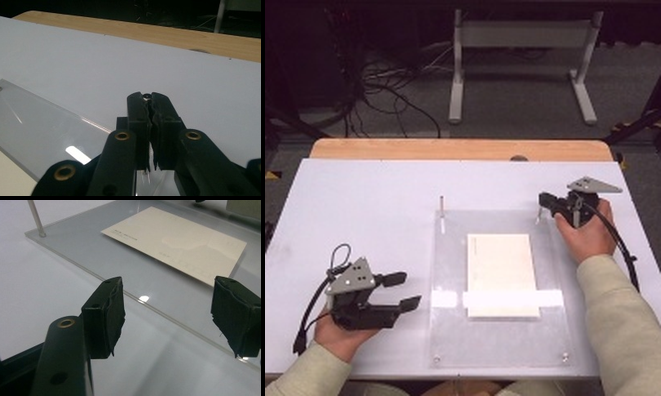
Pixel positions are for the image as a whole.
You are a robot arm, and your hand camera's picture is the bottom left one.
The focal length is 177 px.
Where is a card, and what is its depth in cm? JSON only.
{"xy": [176, 238], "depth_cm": 27.7}
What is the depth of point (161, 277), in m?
0.214
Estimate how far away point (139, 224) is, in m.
0.287
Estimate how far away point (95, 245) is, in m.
0.238
